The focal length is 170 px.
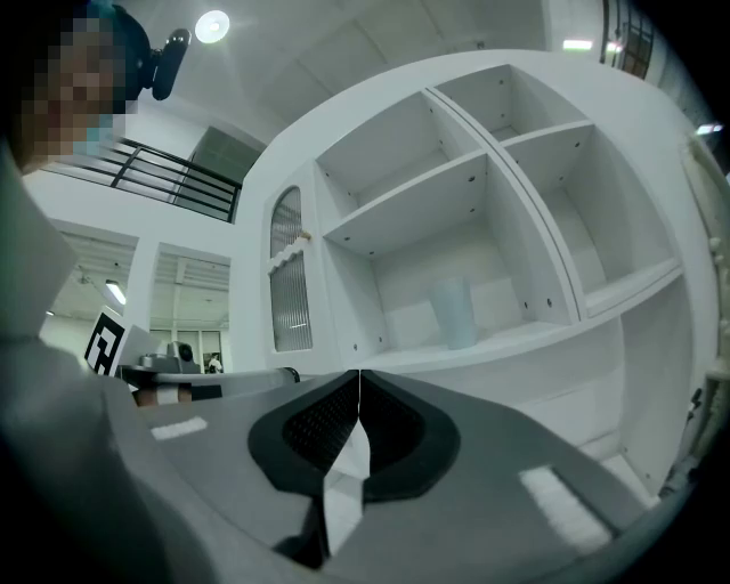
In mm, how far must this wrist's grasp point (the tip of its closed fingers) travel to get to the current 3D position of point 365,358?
310

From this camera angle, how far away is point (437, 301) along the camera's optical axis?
11.36 inches

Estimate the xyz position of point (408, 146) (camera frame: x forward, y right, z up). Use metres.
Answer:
(0.476, 0.147, 0.485)

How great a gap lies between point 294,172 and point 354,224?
1.188 feet

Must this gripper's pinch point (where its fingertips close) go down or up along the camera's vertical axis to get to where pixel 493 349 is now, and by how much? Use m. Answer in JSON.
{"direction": "down", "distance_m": 0.029}

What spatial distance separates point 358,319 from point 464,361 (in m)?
0.265

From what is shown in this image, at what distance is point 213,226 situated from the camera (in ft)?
4.719

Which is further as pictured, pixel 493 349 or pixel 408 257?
pixel 408 257

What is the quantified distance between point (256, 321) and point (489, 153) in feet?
4.521

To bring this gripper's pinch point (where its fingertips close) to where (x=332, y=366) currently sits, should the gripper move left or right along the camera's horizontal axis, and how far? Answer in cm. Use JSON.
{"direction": "left", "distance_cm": 5.9}

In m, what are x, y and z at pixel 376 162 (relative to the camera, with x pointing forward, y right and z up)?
(0.529, 0.041, 0.451)

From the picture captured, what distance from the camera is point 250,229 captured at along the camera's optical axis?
1357mm

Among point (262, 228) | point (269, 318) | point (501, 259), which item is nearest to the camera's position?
point (501, 259)

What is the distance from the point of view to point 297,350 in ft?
1.252

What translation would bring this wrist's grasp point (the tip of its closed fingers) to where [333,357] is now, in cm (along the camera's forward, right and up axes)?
(22.0, -5.6, -8.2)

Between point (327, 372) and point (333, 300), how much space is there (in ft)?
0.496

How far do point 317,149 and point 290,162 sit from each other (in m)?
0.360

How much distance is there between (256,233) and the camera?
4.134 feet

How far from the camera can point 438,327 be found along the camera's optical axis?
456 mm

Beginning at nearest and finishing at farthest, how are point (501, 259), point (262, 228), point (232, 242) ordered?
point (501, 259) → point (262, 228) → point (232, 242)

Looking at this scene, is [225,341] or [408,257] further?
[225,341]

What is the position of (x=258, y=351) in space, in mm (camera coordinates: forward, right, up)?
(1024, -726, -422)

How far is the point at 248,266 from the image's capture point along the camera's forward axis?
1.257 meters

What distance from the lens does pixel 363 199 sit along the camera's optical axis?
0.647 m

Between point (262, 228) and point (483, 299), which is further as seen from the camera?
point (262, 228)

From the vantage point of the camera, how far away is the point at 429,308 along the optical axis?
0.478 meters

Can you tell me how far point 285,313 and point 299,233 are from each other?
22.2 cm
